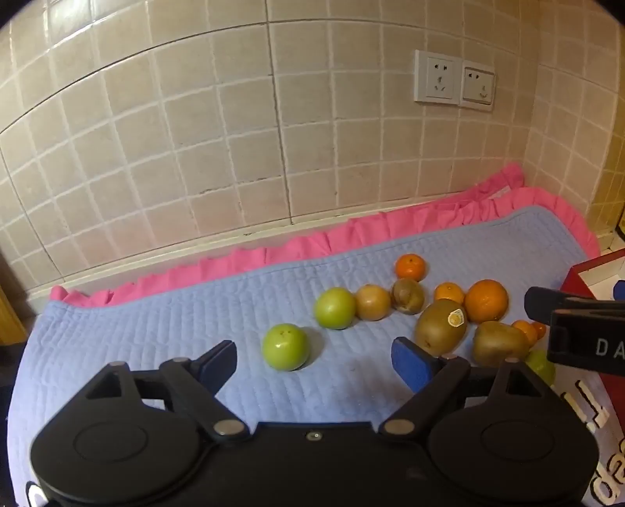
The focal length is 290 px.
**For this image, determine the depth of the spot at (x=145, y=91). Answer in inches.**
11 in

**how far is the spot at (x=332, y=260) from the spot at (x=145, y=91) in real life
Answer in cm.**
35 cm

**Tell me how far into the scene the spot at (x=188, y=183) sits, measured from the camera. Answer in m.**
0.37 m

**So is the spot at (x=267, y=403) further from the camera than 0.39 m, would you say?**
no

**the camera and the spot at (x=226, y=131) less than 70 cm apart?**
yes

